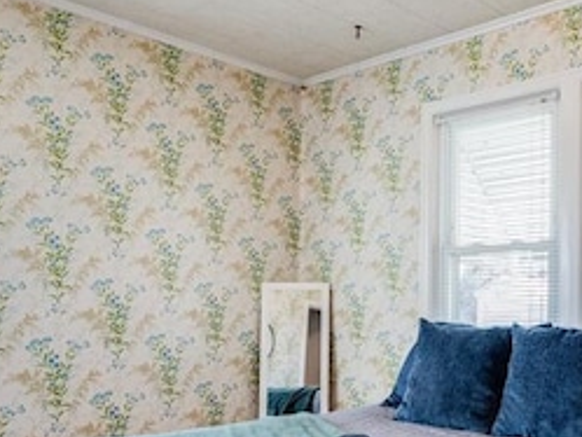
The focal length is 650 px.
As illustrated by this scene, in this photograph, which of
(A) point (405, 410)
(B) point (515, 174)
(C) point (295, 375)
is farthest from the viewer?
(C) point (295, 375)

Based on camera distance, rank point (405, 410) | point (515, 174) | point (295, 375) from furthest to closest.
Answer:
point (295, 375) → point (515, 174) → point (405, 410)

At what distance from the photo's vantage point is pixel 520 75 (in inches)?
122

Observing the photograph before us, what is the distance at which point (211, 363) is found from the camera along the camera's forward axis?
3.75m

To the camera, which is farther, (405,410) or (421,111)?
(421,111)

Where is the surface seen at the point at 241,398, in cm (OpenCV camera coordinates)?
(-27, 105, 384)

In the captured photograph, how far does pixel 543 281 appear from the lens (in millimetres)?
2928

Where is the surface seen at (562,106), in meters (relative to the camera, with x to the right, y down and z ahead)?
(1.24, -0.52, 2.87)

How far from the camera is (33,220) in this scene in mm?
3280

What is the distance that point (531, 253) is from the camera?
3.00 metres

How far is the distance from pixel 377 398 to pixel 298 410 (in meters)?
0.44

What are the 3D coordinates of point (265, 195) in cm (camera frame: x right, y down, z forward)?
(-12, -12, 407)

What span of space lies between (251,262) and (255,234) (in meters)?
0.17

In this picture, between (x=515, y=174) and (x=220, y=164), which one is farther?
(x=220, y=164)

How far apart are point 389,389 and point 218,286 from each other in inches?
44.3

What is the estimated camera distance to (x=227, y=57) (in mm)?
3960

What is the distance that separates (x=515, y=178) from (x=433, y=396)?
126cm

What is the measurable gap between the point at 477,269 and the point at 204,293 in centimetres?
152

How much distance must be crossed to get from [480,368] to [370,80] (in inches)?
79.3

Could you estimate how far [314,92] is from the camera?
13.8 feet

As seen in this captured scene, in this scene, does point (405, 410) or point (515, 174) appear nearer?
point (405, 410)

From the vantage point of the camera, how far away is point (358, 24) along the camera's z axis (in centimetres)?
339

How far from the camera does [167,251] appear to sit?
144 inches
